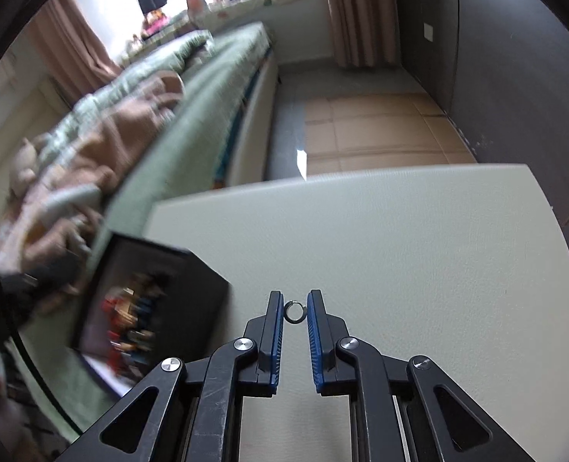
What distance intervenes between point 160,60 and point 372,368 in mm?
861

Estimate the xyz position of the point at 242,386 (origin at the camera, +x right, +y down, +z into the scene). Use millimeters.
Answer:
(-13, 47, 60)

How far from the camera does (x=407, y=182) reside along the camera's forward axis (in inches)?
7.31

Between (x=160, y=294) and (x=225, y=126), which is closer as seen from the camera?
(x=160, y=294)

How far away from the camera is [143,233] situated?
0.820ft

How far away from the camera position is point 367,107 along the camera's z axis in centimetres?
97.2

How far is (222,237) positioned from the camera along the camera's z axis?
0.209m

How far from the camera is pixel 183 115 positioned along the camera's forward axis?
405mm

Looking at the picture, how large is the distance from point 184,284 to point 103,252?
0.102 meters

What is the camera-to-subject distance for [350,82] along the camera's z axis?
1.138 metres

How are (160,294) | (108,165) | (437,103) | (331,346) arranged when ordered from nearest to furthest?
(331,346), (160,294), (108,165), (437,103)

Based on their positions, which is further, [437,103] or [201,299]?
[437,103]

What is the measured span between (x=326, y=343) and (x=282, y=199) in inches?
6.10

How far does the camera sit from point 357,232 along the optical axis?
6.96 inches

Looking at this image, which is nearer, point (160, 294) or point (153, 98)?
point (160, 294)

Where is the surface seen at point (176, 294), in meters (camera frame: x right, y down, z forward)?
(-0.062, 0.036, 0.122)

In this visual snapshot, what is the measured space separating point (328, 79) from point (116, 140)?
129.4 centimetres

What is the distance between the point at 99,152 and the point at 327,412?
0.489 m

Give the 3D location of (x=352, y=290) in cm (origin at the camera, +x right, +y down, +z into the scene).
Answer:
(4.7, 4.1, 15.5)

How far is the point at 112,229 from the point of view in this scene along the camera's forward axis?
27.0cm

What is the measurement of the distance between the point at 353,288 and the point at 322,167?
2.422ft

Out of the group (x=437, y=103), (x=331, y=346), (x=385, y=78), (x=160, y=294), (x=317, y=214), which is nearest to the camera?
(x=331, y=346)

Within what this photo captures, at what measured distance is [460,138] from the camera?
0.738 m
